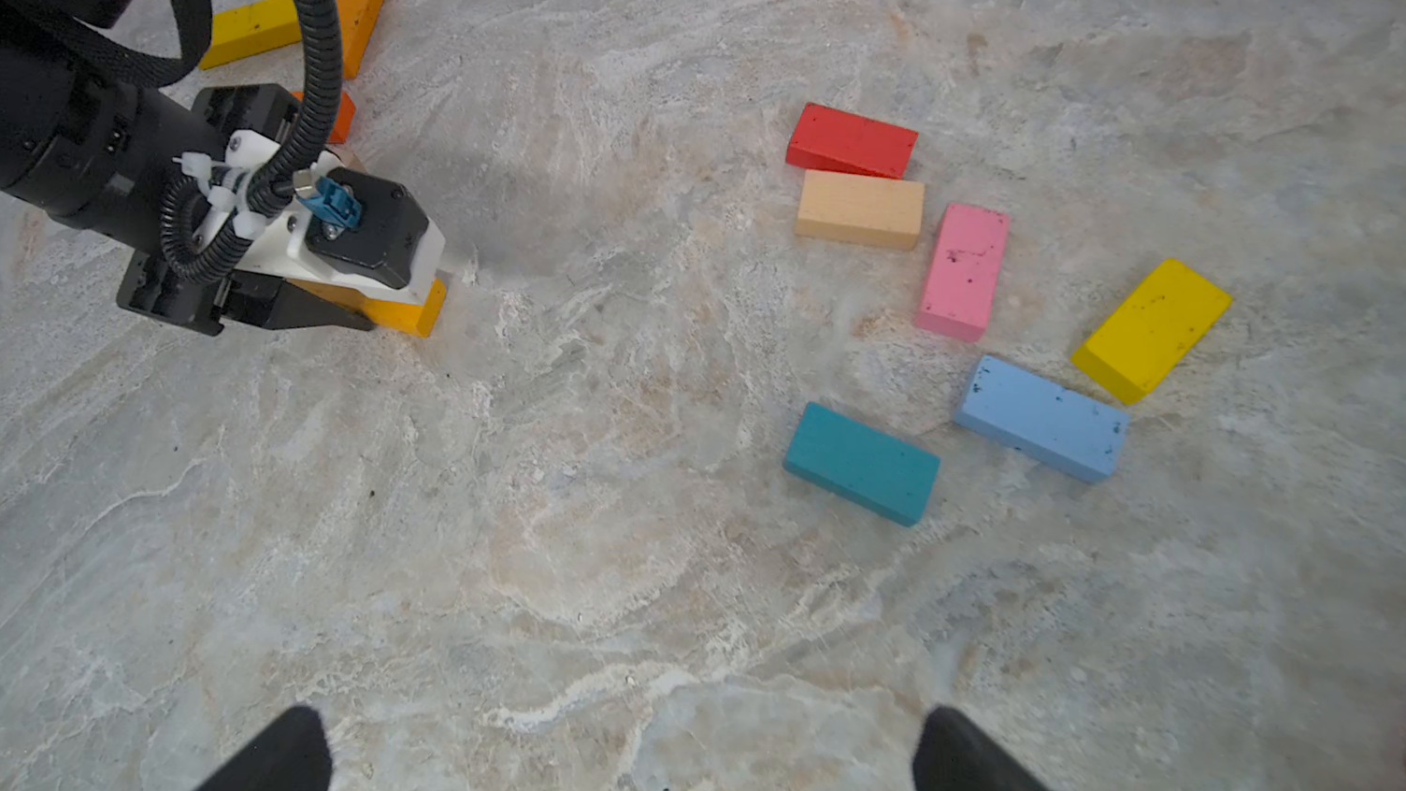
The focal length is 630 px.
Q1. Which is closest to the camera between the teal block seen at (860, 461) and the peach block seen at (860, 208)?
A1. The teal block is closest.

Q2. Does the peach block seen at (860, 208) measure less than 0.78 inches from side to side?
A2. No.

Q3. From the image, estimate how long the peach block seen at (860, 208) really is.
A3. It's 2.4 inches long.

Q4. Of the two, the red block seen at (851, 143) and the blue block seen at (1042, 419), which is closest to the camera?
A4. The blue block is nearer the lens.

Q5. Say the depth of the short yellow block seen at (1150, 330).
A5. The depth is 10.9 inches.

Q6. how long the pink block seen at (963, 269) is?
A6. 2.6 inches end to end.

